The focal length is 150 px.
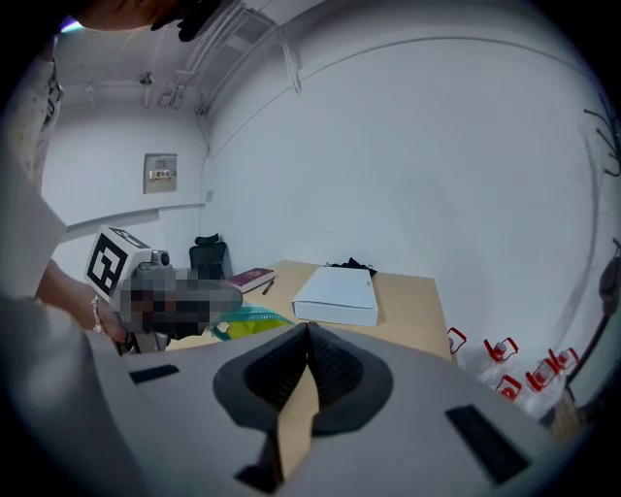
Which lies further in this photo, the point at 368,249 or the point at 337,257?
the point at 337,257

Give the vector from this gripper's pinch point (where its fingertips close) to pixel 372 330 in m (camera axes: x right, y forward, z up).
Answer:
(0.175, 0.245, -0.160)

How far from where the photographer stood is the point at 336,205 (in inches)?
31.81

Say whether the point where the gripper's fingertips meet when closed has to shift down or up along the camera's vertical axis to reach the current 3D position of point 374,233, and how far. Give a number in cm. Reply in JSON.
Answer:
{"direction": "up", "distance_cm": 14.7}

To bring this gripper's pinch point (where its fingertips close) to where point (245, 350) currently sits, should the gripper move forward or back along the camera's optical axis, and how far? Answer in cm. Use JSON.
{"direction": "back", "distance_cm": 4.3}

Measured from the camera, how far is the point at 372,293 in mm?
434

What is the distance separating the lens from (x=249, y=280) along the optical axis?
66.9 centimetres

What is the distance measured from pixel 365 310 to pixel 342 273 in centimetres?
26.3

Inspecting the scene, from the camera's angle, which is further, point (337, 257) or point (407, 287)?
point (337, 257)

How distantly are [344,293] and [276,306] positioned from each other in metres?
0.255

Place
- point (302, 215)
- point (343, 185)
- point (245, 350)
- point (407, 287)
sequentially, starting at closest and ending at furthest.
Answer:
point (245, 350), point (407, 287), point (343, 185), point (302, 215)

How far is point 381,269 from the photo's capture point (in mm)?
731

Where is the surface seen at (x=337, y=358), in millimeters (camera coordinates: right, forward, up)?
(16, 74, -63)

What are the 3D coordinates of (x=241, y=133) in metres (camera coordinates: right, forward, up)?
(-0.690, 1.161, 1.189)

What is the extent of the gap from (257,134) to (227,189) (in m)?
0.738

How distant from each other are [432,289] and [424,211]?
34.6 centimetres

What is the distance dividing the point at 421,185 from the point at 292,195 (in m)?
0.765

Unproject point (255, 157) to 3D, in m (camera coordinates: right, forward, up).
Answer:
(-0.469, 1.105, 0.815)

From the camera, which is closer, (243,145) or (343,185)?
(343,185)

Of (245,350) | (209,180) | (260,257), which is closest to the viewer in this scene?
(245,350)

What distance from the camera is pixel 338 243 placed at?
0.855 m

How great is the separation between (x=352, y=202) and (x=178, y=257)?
7.300ft

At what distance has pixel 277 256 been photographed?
1195 mm

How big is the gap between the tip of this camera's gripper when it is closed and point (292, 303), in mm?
338

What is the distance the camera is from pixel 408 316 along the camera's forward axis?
0.374 m

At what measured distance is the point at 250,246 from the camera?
1410 mm

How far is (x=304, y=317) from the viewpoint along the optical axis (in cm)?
42.5
